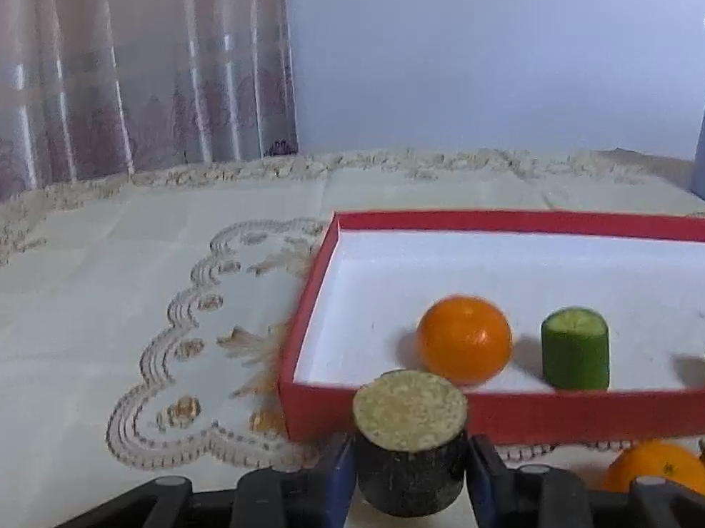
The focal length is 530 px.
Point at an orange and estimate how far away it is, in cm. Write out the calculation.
Pixel: (462, 335)
Opposite edges: (417, 340), (511, 340)
Size in pixels = 511 − 417 = 94 px
Real size ≈ 4.4 cm
Depth = focal length × real size / size in pixels = 530 × 4.4 / 94 = 24.8 cm
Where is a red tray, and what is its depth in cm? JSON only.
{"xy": [664, 280], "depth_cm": 34.8}
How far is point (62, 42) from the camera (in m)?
0.707
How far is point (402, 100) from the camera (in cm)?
119.8
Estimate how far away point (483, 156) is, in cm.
63.0
